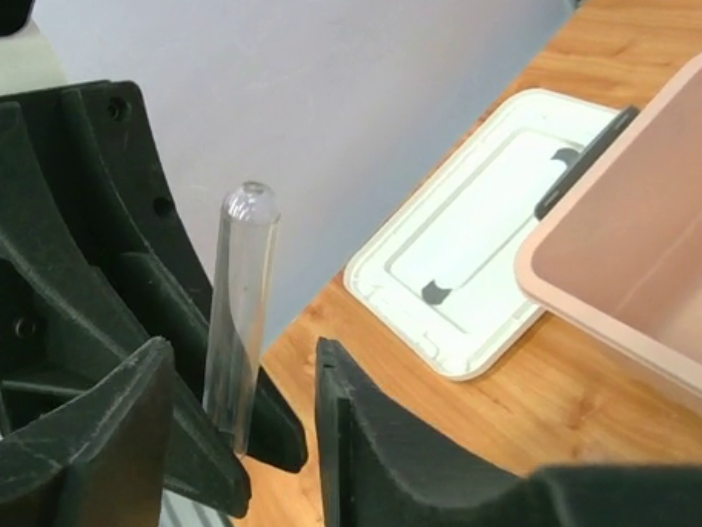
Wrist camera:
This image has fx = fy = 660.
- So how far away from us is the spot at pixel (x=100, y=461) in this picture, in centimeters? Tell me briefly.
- The depth of the spot at pixel (x=100, y=461) is 8.0 centimeters.
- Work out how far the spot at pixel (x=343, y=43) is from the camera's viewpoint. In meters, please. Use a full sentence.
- Measured from the camera, the spot at pixel (x=343, y=43) is 0.713 meters away.
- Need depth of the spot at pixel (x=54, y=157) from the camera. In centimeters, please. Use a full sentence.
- Along the camera's viewing axis, the spot at pixel (x=54, y=157) is 18.4 centimeters out.
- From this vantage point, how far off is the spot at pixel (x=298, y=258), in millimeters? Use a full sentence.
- The camera is separated from the spot at pixel (x=298, y=258) by 793 millimeters.
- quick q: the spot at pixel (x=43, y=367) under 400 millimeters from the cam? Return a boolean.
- True
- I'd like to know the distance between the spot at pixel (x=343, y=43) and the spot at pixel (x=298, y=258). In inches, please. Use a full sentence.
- The straight-line distance between the spot at pixel (x=343, y=43) and the spot at pixel (x=298, y=258) is 9.8 inches.
